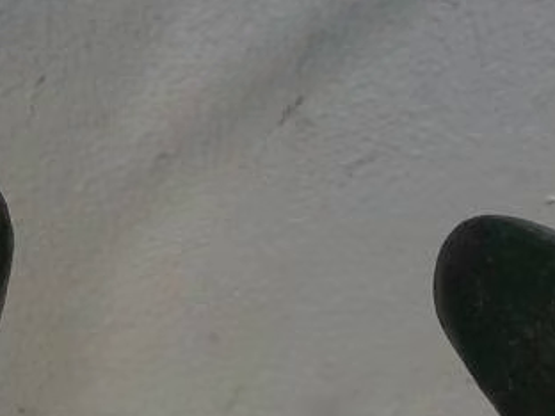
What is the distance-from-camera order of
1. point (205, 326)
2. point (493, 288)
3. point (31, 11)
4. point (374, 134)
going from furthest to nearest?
point (205, 326)
point (374, 134)
point (31, 11)
point (493, 288)

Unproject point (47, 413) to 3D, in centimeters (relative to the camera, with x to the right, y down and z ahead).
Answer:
(-7.9, 7.1, 24.1)

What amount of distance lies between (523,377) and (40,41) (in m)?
0.116

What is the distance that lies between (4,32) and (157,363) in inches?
5.12

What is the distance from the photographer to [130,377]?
0.241m

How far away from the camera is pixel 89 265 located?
20.2 cm

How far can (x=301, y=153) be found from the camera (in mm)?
196

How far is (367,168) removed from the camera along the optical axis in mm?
206

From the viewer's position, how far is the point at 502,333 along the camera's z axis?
3.67 inches

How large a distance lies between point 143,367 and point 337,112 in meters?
0.110

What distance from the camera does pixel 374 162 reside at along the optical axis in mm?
205

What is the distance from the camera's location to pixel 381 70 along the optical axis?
0.184m

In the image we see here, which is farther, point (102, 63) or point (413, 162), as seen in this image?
point (413, 162)

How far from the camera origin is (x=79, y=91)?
163 mm

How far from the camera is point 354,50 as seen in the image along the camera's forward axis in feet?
0.585

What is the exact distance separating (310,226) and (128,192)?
2.23 inches

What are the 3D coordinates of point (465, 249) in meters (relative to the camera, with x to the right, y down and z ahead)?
(0.026, 0.006, 0.104)

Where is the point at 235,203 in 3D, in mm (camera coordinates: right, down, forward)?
(-12, -1, 202)

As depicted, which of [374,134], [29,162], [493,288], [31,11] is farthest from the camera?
[374,134]

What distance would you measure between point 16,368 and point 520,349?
17.7 centimetres

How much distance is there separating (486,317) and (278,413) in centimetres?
19.6

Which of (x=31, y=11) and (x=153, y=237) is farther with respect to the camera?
(x=153, y=237)
